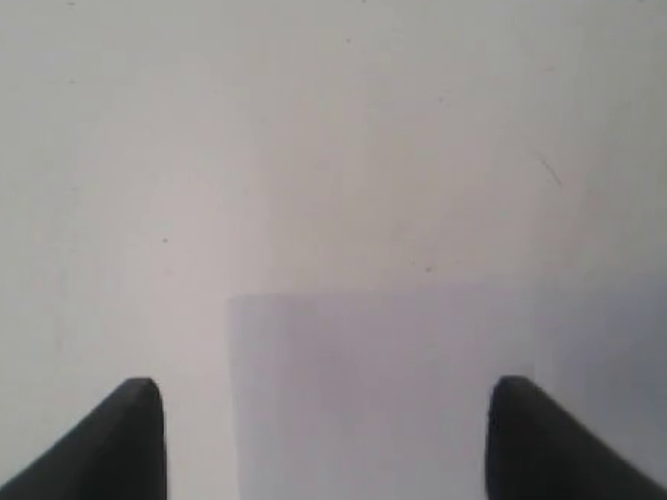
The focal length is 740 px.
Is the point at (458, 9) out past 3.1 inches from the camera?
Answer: yes
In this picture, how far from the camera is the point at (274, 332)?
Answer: 6.6 inches
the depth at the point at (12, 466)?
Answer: 7.0 inches
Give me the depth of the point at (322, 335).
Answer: 6.5 inches
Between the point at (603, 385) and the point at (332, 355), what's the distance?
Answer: 2.2 inches
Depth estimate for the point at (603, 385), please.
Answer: 6.1 inches
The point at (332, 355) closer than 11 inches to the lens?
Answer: yes
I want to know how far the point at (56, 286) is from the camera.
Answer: 6.9 inches
